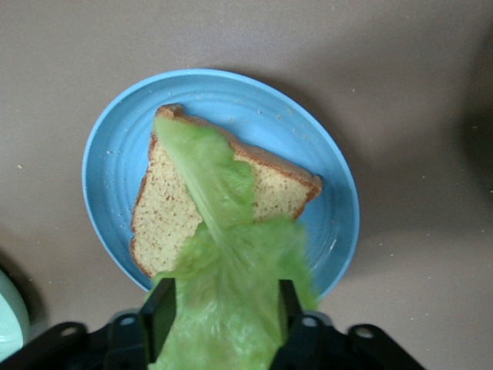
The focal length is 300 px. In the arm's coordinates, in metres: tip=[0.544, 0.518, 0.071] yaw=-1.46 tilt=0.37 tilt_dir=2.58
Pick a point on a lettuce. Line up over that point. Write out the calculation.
Lettuce: pixel (232, 265)
Spot straight below the gripper: (228, 294)
Gap right in the image: about 0.001 m
Gap up in the image: about 0.015 m
Image right, in the arm's axes = (cos(yaw), sin(yaw)) = (cos(-1.46), sin(-1.46)) = (0.111, -0.994)
Image up, in the arm's axes = (-sin(yaw), cos(yaw)) = (0.994, 0.111)
Move = gap right * image right + gap up * image up = 0.001 * (0.111, -0.994) + 0.015 * (0.994, 0.111) = (0.015, 0.001) m
Target = tip + move = (0.544, 0.518) + (0.015, 0.001) = (0.559, 0.519) m
Length of the move = sqrt(0.015^2 + 0.001^2) = 0.015 m
Lined up to begin with (within 0.02 m)? 0.015 < 0.02, so yes
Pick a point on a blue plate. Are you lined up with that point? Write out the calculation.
Blue plate: pixel (271, 122)
Spot straight below the gripper: (228, 294)
Gap right in the image: about 0.012 m
Gap up in the image: about 0.083 m
Image right, in the arm's axes = (cos(yaw), sin(yaw)) = (cos(-1.46), sin(-1.46)) = (0.111, -0.994)
Image up, in the arm's axes = (-sin(yaw), cos(yaw)) = (0.994, 0.111)
Move = gap right * image right + gap up * image up = 0.012 * (0.111, -0.994) + 0.083 * (0.994, 0.111) = (0.084, -0.003) m
Target = tip + move = (0.544, 0.518) + (0.084, -0.003) = (0.628, 0.515) m
Length of the move = sqrt(0.084^2 + (-0.003)^2) = 0.084 m
Lined up (within 0.02 m)? 0.084 >= 0.02, so no
